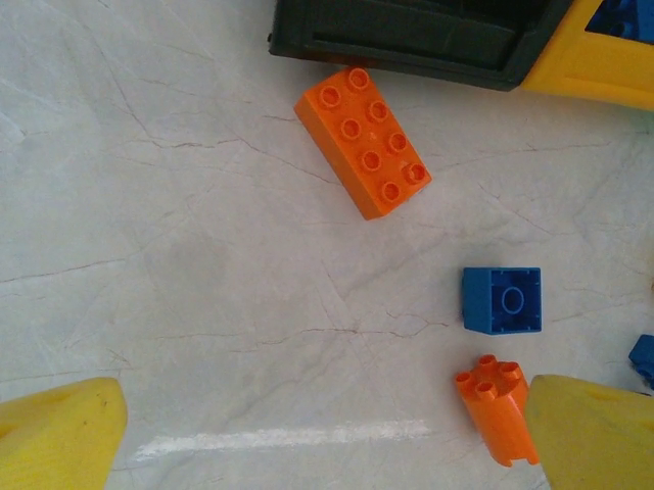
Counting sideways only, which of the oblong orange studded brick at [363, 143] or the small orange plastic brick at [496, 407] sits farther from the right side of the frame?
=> the oblong orange studded brick
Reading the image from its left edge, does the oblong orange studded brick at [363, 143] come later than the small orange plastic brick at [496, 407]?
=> no
